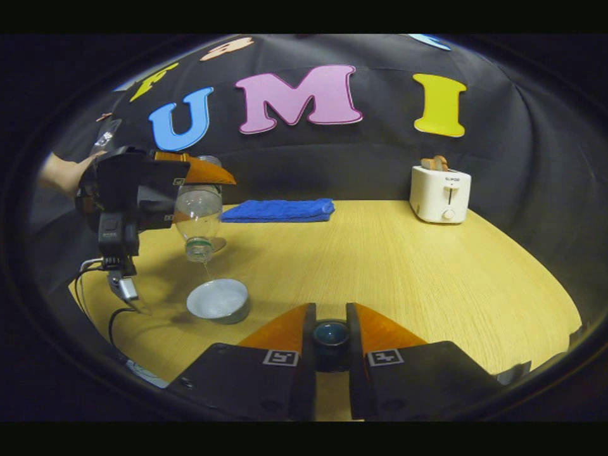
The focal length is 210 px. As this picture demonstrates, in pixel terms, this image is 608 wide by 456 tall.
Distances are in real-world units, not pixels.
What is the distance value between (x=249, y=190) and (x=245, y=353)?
74.9 centimetres

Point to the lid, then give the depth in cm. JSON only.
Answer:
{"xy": [330, 334], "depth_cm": 10.3}

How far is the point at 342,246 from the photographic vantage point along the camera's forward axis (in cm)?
43.5

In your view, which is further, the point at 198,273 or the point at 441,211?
the point at 441,211

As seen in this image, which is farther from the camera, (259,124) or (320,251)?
(259,124)

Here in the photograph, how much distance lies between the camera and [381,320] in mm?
104

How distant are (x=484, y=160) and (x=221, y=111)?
39.48 inches

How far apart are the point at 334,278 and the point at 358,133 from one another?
528mm

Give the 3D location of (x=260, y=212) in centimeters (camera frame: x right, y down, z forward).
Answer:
(-14.7, -5.9, 67.0)

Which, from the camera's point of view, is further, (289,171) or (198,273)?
(289,171)

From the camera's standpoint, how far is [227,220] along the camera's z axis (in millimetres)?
665

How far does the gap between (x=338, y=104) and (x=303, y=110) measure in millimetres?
117

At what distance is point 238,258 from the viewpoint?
43.2 centimetres

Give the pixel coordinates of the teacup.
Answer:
(218, 300)

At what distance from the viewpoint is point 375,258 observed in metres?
0.373

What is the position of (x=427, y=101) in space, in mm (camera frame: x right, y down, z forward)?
(386, -488, 453)

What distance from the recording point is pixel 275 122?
0.598 m

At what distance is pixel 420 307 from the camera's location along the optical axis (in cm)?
22.6

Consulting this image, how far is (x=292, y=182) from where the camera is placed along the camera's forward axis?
714mm
